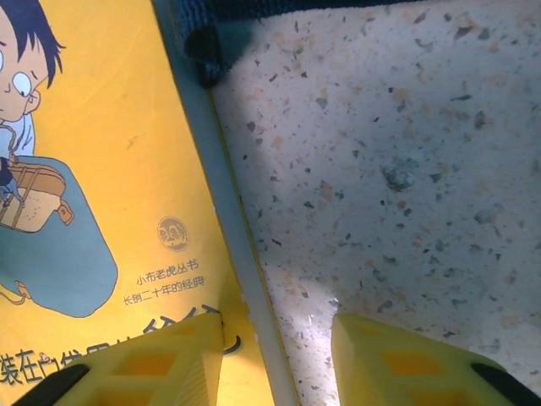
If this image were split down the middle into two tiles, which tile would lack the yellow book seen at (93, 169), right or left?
right
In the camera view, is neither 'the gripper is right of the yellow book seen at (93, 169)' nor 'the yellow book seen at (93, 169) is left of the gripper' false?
yes
